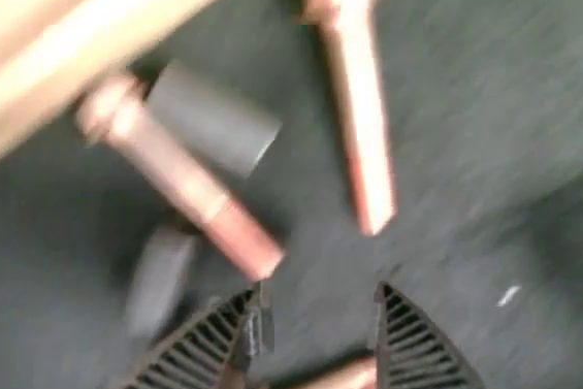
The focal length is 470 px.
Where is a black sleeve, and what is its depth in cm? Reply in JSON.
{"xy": [213, 121], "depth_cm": 12.7}
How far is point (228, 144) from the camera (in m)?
0.129
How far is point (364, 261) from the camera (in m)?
0.149
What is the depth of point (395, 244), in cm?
14.7
